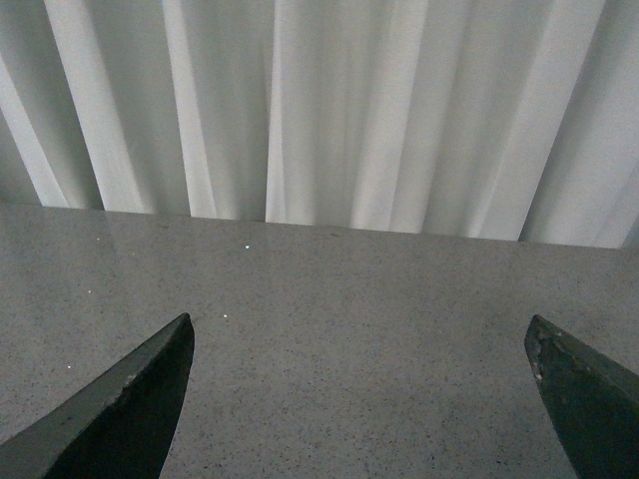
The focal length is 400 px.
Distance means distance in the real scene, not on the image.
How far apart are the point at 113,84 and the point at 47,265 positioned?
0.275 m

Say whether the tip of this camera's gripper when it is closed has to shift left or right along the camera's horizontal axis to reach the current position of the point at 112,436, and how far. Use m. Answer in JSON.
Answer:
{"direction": "left", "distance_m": 0.044}

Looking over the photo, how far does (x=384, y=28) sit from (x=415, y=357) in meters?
0.416

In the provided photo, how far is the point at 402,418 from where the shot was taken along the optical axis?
37.1cm

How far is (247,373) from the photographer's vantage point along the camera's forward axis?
0.413 metres

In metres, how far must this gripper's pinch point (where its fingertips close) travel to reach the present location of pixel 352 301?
0.418

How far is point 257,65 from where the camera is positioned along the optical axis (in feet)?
1.894

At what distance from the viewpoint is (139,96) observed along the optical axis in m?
0.600

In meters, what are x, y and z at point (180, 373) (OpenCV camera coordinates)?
(-0.032, 0.029, 0.090)

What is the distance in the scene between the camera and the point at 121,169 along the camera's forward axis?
0.643m

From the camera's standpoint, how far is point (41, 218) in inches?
26.72

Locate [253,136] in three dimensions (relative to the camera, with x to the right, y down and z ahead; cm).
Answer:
(-10.5, -17.5, 63.7)

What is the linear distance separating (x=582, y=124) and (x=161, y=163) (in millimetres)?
652

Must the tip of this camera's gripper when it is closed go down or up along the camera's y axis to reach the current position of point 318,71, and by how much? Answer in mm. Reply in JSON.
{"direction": "up", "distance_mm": 261}

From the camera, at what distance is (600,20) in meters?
0.504

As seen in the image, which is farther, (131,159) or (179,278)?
(131,159)

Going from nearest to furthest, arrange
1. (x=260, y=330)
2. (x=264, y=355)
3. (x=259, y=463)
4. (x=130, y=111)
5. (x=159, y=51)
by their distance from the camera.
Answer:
(x=259, y=463)
(x=264, y=355)
(x=260, y=330)
(x=159, y=51)
(x=130, y=111)

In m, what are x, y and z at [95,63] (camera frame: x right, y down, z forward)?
(-0.308, -0.251, 0.544)

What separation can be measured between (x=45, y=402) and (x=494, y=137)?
2.117ft

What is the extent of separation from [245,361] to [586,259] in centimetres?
54.2

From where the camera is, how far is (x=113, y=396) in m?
0.069

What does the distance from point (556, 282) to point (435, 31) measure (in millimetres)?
383

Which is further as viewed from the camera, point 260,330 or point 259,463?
point 260,330

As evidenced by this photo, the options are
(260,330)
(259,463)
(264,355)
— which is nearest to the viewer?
(259,463)

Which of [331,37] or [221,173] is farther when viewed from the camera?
[221,173]

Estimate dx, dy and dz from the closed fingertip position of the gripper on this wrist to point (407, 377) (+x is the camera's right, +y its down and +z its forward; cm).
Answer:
(8.3, 11.6, 31.1)

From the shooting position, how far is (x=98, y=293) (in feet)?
1.677
